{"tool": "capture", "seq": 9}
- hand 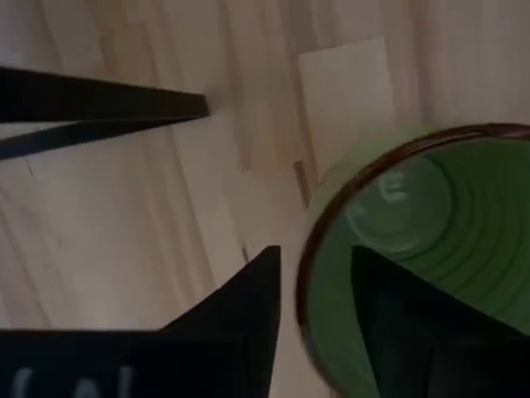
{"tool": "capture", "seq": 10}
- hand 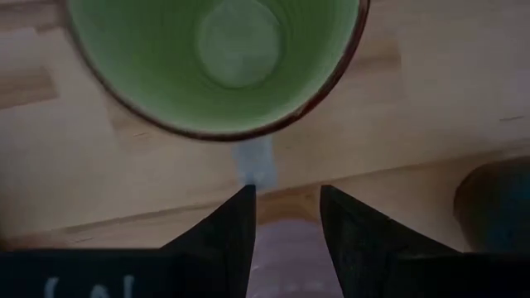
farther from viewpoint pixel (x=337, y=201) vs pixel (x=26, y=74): Pixel (x=26, y=74).
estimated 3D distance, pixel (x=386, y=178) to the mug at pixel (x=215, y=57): 15cm.
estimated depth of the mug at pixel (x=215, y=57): 17cm.
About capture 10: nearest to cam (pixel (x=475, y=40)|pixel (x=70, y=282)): Pixel (x=70, y=282).
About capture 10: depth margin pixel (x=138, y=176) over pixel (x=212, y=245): 13cm.
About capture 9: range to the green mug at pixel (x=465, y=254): 13cm.
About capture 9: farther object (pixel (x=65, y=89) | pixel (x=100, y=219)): Pixel (x=100, y=219).
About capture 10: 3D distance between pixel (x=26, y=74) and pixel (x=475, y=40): 30cm.
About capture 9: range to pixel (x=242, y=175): 19cm.
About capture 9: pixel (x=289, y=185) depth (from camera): 19cm.
